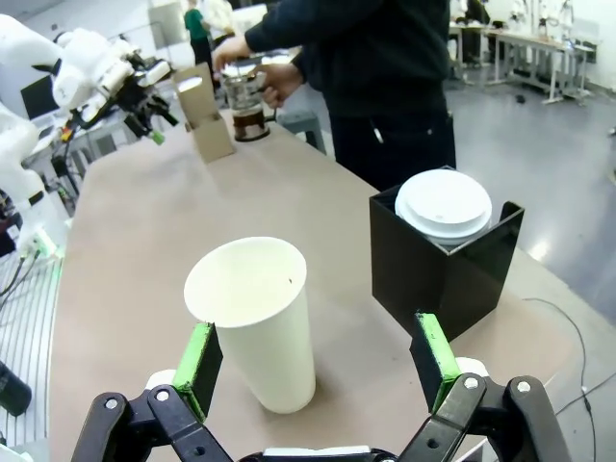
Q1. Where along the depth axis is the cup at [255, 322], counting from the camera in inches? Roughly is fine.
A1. 8

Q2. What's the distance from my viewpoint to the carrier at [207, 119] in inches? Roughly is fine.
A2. 33

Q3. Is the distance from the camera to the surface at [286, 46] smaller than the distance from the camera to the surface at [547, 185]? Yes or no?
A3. yes

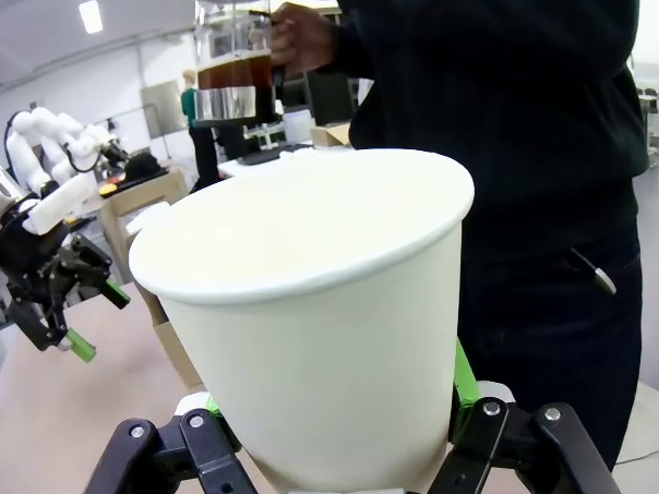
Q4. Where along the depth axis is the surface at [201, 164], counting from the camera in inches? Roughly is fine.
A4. 169

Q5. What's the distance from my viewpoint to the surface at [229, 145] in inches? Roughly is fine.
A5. 163

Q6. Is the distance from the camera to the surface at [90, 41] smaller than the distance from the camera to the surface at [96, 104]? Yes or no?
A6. yes

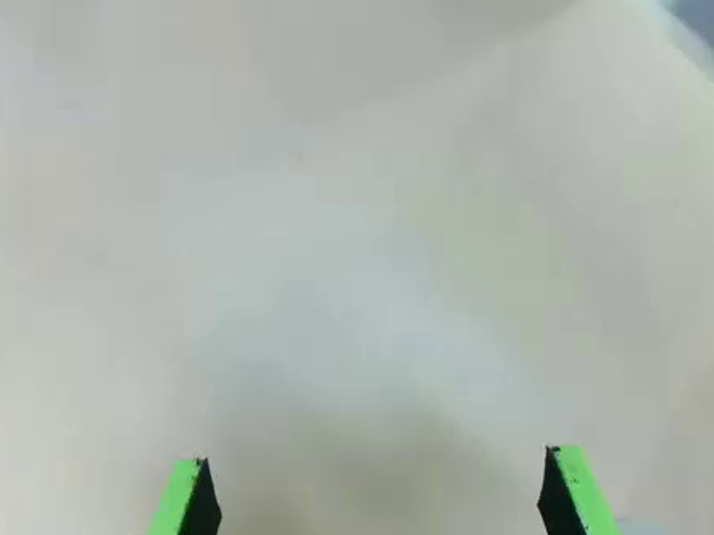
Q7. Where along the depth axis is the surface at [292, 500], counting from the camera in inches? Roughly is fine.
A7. 9

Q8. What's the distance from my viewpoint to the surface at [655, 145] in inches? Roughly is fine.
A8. 11

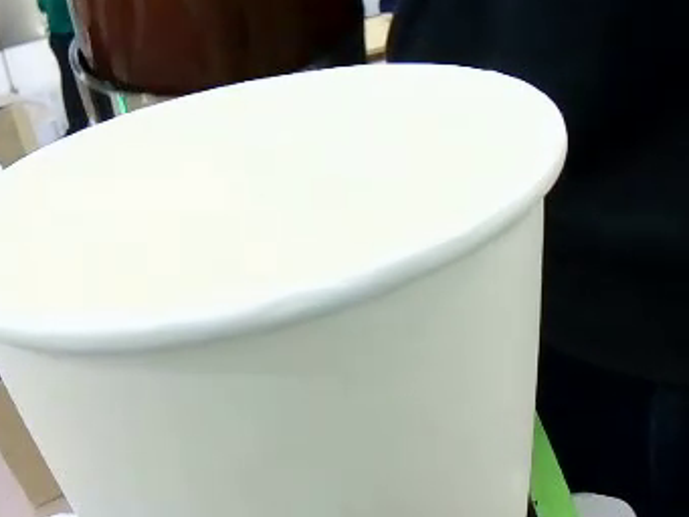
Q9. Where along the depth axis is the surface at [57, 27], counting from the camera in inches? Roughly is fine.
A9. 165

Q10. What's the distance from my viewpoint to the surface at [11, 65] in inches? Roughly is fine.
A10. 216

